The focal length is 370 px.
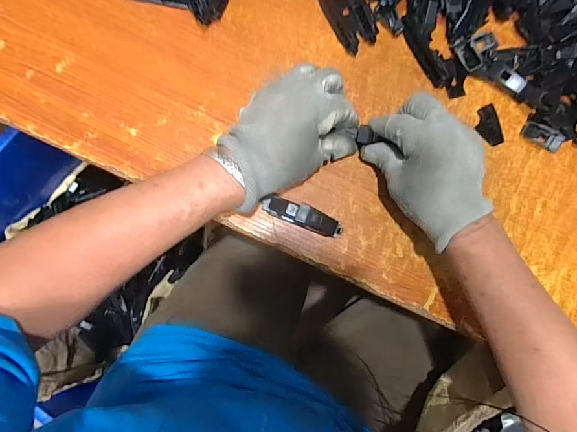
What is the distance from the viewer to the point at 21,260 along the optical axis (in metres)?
0.26

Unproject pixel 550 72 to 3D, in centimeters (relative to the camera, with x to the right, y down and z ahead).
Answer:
(26.4, -14.5, 36.1)

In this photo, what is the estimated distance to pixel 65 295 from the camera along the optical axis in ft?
0.87

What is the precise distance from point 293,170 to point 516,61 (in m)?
0.28

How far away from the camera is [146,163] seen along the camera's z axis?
353 millimetres

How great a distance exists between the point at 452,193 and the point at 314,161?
0.12 metres

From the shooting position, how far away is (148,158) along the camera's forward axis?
0.35 meters

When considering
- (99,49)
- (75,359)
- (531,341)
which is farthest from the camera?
(75,359)

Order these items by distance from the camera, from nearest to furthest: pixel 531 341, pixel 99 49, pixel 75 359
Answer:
1. pixel 531 341
2. pixel 99 49
3. pixel 75 359

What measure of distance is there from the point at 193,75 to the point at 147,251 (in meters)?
0.18

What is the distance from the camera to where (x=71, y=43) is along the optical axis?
361 millimetres

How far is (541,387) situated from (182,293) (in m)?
0.37

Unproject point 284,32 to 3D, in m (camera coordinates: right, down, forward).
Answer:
(-0.003, -0.189, 0.379)

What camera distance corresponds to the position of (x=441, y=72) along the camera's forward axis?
1.215ft

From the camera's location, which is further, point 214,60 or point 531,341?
point 214,60

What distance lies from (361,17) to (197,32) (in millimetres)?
167

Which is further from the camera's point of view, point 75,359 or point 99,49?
point 75,359

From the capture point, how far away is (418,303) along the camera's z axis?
354 mm

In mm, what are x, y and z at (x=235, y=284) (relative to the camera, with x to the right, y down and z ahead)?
(-64, 83, 450)

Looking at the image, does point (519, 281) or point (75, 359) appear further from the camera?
point (75, 359)

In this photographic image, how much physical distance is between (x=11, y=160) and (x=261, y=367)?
0.61m

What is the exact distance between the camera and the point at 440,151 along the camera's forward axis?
280 mm

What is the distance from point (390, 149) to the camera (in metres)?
0.34
